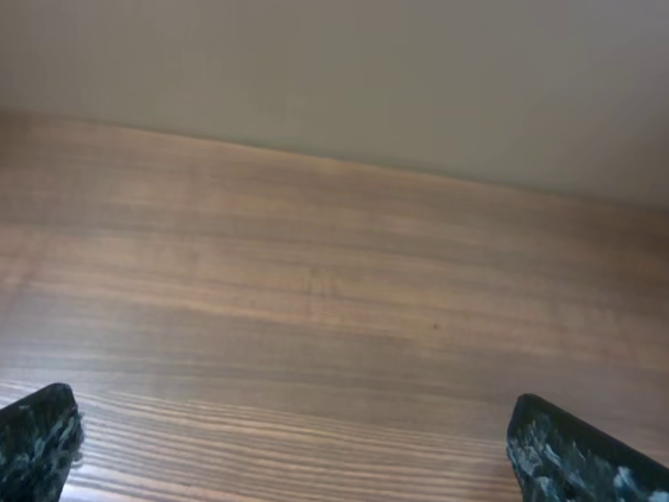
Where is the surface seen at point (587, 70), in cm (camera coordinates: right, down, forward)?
(41.0, -29.4, 76.4)

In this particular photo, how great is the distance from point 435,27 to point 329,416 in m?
0.585

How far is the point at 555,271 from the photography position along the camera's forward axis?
771 millimetres

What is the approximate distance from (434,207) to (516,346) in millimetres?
284

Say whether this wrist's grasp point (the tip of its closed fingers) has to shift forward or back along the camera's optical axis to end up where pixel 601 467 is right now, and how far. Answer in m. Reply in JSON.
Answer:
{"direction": "back", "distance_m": 0.024}

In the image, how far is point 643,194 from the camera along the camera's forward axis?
3.149ft

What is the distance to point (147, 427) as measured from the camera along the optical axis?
1.510 ft

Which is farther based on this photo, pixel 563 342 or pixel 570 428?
pixel 563 342

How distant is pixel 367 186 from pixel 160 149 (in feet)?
1.221

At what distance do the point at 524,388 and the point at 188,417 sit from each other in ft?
1.380

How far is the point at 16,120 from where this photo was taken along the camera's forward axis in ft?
2.473

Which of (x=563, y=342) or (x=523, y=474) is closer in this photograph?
(x=523, y=474)

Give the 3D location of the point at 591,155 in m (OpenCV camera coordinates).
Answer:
(0.483, -0.180, 0.887)

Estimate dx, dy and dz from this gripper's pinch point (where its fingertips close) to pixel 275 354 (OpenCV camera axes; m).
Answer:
(-0.066, 0.094, 0.458)

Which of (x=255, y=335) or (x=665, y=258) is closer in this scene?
(x=255, y=335)

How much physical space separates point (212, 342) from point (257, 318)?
0.066 meters

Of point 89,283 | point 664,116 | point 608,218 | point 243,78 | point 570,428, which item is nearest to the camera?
point 570,428

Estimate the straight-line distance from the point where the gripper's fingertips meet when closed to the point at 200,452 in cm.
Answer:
42.3

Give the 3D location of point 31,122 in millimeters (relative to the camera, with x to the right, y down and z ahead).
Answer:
(-539, -229, 759)

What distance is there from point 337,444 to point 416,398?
117 mm

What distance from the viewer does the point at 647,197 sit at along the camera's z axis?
96.6 centimetres

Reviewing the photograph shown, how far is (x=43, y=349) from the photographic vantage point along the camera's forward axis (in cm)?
49.1

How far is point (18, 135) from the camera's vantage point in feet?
2.387

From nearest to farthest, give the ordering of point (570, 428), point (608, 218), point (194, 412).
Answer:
point (570, 428)
point (194, 412)
point (608, 218)

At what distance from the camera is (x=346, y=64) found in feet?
2.430

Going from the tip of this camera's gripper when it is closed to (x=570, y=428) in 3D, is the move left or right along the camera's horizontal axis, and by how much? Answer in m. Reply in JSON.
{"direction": "right", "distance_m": 0.048}

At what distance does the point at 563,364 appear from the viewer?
64.0 centimetres
